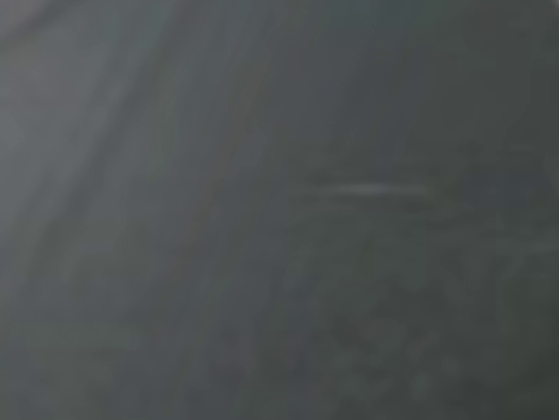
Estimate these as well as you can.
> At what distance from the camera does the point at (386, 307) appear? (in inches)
10.2 in.
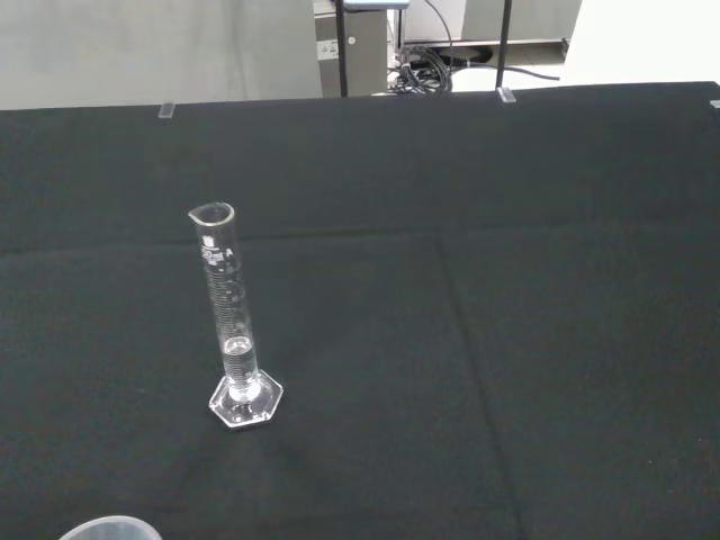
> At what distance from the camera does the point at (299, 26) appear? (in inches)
68.5 in.
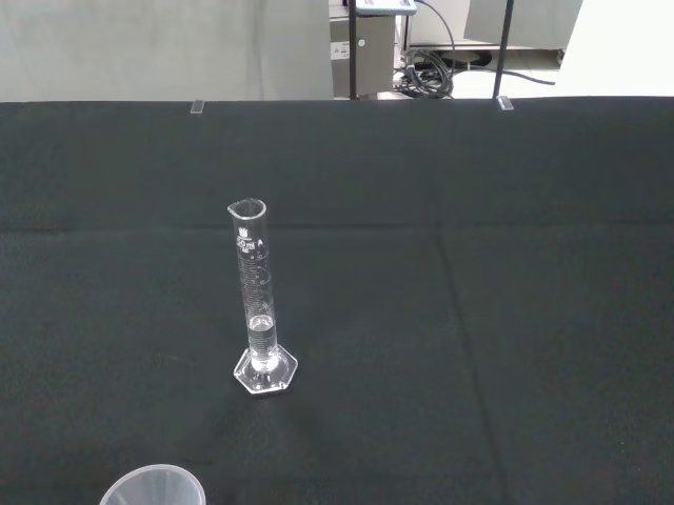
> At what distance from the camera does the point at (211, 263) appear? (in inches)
29.5 in.
